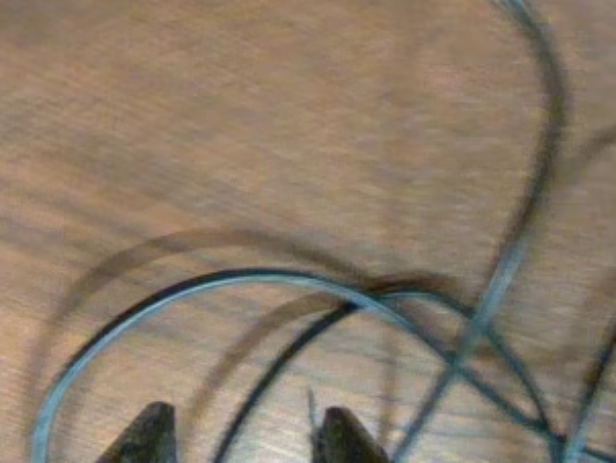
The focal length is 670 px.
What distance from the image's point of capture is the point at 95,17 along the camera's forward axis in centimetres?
15.6

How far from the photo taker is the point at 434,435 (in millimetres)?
194

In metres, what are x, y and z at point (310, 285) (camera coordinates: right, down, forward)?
(0.000, 0.014, 0.179)

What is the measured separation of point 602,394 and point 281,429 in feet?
0.33

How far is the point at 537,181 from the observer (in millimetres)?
195

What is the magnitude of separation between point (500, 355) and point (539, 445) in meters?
0.03

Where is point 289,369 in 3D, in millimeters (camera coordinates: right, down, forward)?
(-5, 37, 179)

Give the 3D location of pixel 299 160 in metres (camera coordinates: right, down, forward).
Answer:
(-0.002, -0.019, 0.175)

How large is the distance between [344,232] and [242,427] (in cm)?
5.8

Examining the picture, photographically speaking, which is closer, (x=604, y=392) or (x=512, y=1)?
(x=512, y=1)

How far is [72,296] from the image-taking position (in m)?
0.16

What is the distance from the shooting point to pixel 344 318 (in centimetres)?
18.2

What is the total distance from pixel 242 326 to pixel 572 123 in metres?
0.11

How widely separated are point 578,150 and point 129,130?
128mm

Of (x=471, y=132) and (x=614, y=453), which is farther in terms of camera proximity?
(x=614, y=453)

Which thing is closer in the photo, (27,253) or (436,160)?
(27,253)

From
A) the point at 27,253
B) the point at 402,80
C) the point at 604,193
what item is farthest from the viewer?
the point at 604,193

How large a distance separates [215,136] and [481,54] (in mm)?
78

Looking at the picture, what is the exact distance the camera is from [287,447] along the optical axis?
181 millimetres

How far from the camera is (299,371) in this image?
18.0 centimetres

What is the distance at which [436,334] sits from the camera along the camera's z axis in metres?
0.19

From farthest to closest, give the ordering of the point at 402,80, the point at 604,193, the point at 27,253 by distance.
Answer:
the point at 604,193 > the point at 402,80 > the point at 27,253

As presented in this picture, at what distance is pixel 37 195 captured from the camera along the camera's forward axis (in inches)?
6.16
